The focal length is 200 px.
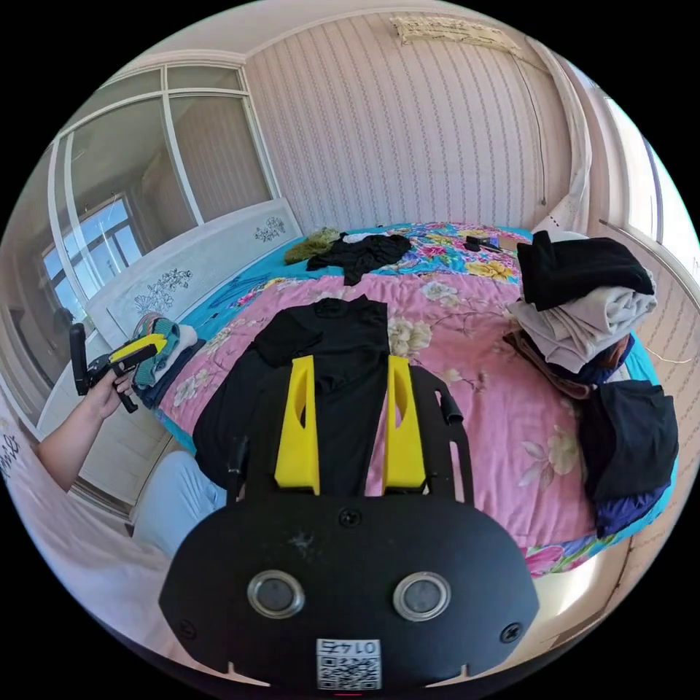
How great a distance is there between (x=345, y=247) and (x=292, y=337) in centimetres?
82.5

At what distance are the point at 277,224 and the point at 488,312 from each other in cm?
191.8

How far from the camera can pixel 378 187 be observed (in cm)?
139.6

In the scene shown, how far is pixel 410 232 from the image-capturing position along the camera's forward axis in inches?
49.38

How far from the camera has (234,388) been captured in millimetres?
506

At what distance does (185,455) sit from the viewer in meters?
0.424

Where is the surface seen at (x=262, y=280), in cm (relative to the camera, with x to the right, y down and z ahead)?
(-57.3, -49.7, 118.8)

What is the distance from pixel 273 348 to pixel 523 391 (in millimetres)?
643

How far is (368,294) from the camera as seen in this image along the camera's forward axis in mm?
703

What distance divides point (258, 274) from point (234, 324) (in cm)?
64.4

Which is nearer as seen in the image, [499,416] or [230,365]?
[499,416]

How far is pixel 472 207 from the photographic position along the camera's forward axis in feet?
4.037

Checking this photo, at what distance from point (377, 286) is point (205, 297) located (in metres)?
1.157

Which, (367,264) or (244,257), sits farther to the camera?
(244,257)

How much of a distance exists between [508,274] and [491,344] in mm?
510

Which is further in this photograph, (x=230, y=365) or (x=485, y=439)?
(x=230, y=365)

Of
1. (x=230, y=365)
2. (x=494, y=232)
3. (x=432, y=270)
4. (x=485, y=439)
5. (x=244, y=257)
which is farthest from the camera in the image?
(x=244, y=257)

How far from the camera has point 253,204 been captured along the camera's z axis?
1.497 meters

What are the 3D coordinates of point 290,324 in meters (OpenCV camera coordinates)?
(-0.203, -0.110, 0.657)

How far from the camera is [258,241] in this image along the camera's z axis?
1.470m

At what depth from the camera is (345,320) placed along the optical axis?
64.0 centimetres

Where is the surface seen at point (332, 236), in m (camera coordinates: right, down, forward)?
(-0.138, -0.859, 1.303)

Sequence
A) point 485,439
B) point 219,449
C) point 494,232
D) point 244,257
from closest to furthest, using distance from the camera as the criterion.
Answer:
point 485,439
point 219,449
point 494,232
point 244,257
